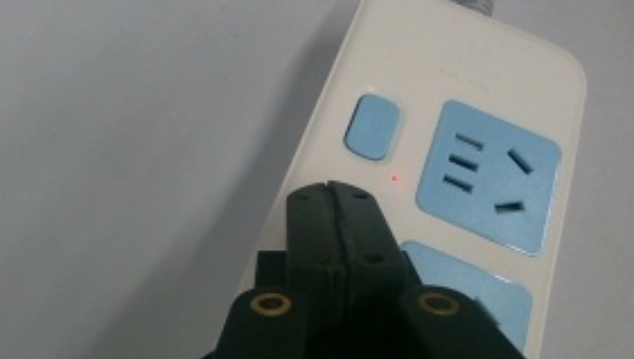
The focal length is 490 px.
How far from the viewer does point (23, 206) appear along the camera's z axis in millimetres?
132

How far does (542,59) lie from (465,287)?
2.87 inches

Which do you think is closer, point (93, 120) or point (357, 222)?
point (357, 222)

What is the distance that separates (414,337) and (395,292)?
0.48 inches

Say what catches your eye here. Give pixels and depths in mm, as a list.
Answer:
- blue socket [488,172]: 131 mm
- blue switch [373,127]: 130 mm

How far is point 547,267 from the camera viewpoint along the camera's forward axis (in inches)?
4.89

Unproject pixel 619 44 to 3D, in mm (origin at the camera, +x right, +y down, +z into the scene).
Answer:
(114, -51, 195)

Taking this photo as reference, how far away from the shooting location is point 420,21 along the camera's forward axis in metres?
0.144

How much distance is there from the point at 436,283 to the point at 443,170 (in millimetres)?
29

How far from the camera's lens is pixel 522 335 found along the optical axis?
117mm

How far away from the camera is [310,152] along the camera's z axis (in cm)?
12.5

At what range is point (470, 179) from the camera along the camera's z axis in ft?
0.423

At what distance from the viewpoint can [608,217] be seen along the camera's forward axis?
16.7cm

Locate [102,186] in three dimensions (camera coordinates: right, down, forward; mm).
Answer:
(-62, 2, 138)

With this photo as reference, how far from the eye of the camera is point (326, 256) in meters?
0.081

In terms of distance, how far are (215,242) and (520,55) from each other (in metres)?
0.103

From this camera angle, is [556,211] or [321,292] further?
[556,211]
